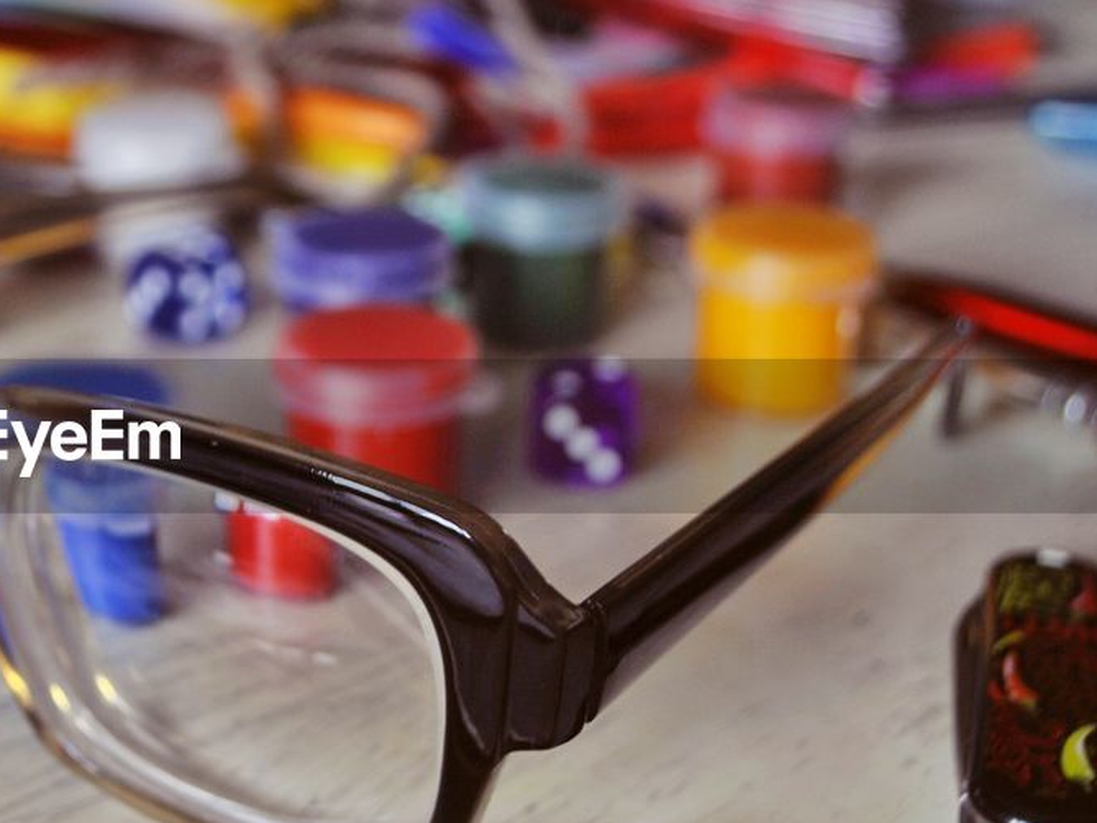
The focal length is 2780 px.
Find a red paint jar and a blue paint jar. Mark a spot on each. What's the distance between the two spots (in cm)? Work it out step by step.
Red paint jar: at (358, 418), depth: about 35.6 cm
Blue paint jar: at (104, 497), depth: about 32.9 cm
Offset in the image plane: about 3.3 cm
Depth offset = 35.6 - 32.9 = 2.7 cm
Total distance = sqrt(offset in the image plane^2 + depth offset^2) = sqrt(3.3^2 + 2.7^2) = 4.3 cm
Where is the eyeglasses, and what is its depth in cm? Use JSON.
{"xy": [156, 568], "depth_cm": 33.9}
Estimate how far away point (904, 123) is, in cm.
52.1
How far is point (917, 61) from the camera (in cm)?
53.7
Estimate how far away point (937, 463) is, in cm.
38.1
